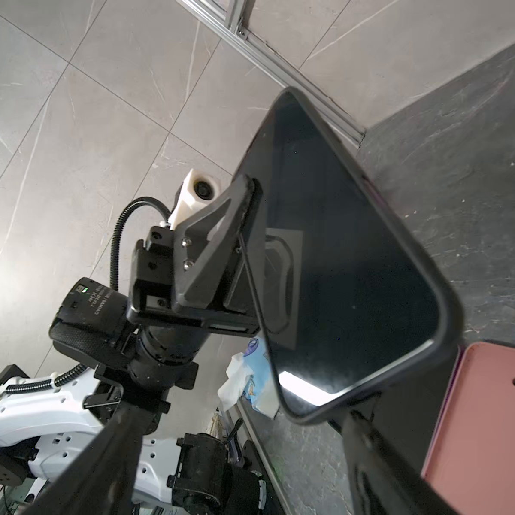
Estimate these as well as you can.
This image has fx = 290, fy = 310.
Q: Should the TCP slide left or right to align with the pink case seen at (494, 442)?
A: right
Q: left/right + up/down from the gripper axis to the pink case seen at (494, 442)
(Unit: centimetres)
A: 20.5 centimeters to the right / 14.4 centimeters down
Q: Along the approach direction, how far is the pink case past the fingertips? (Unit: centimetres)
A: 8.7 centimeters
